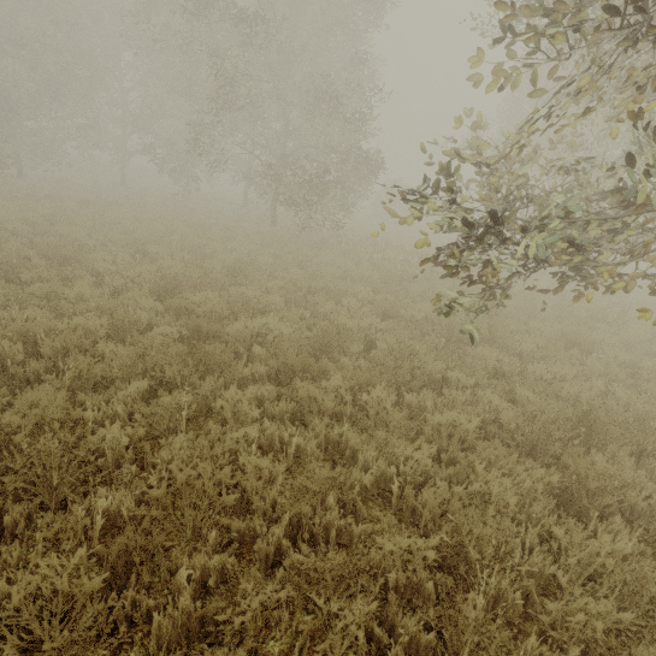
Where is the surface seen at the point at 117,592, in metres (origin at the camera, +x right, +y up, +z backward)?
(-1.59, -2.01, -2.96)

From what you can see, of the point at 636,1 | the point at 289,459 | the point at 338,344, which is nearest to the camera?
the point at 636,1

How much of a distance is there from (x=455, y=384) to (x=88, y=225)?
1379cm

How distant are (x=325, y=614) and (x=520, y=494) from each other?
7.60ft

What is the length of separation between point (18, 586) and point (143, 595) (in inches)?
34.8

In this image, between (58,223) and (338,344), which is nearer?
(338,344)

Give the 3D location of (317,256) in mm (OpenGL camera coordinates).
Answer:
(-400, 2763, -14998)

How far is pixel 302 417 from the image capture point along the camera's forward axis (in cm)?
495

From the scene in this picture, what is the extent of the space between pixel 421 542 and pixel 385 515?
0.95 m

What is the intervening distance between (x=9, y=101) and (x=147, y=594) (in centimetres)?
2485

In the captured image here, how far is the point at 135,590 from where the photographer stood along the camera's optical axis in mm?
2741

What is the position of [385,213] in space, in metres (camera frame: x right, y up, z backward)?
(4.76, 9.34, -31.35)

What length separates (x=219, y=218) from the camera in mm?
20125

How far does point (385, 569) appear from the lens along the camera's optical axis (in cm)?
317

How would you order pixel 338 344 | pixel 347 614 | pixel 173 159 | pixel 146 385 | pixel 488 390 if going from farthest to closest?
pixel 173 159, pixel 338 344, pixel 488 390, pixel 146 385, pixel 347 614

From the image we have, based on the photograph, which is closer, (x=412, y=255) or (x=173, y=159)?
(x=412, y=255)

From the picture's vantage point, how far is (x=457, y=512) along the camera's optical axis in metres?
3.33

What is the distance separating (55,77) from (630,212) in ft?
81.6

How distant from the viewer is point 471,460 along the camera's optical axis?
4198 mm

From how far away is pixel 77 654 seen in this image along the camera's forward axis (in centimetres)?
233

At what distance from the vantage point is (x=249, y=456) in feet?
13.6

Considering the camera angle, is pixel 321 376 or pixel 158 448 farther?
pixel 321 376

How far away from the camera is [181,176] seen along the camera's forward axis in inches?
905
